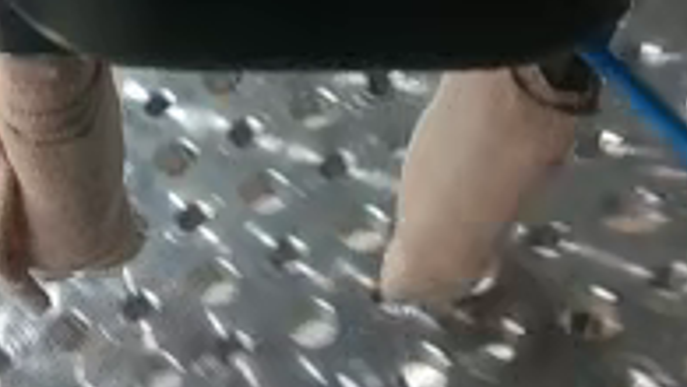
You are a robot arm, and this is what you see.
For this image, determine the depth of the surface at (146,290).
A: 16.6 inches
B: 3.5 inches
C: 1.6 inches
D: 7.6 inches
D

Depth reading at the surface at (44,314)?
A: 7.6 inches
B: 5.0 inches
A

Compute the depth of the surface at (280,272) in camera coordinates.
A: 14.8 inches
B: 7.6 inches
B

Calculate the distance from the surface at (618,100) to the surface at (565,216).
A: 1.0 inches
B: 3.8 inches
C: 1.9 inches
A

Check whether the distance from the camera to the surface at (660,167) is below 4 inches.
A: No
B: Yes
A

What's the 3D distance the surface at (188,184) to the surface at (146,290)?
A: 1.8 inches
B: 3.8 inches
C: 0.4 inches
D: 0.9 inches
D

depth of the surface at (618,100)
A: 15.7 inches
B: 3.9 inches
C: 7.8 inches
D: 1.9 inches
C

